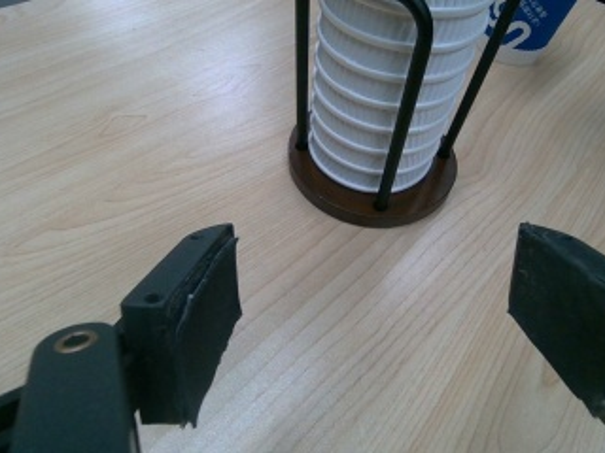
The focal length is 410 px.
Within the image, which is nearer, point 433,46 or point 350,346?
point 433,46

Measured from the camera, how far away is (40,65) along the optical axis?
31.0 centimetres

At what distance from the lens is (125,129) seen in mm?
275

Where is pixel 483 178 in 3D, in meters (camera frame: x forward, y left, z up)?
(0.264, -0.120, 0.032)

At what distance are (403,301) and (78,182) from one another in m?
0.197

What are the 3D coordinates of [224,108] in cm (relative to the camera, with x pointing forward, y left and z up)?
(29.2, 5.4, 8.3)

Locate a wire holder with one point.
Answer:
[375, 180]

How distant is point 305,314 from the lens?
20.3 centimetres

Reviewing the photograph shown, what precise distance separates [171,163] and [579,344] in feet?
0.774

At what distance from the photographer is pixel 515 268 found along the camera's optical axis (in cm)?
9.7

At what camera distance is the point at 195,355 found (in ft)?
0.248

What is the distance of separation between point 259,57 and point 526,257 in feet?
0.960

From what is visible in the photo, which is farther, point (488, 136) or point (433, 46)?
point (488, 136)

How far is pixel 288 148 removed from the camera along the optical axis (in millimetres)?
271

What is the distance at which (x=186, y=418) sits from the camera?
7.2 centimetres

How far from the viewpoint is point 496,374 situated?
0.615ft

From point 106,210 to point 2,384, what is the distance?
95mm

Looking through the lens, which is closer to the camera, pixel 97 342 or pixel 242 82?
pixel 97 342
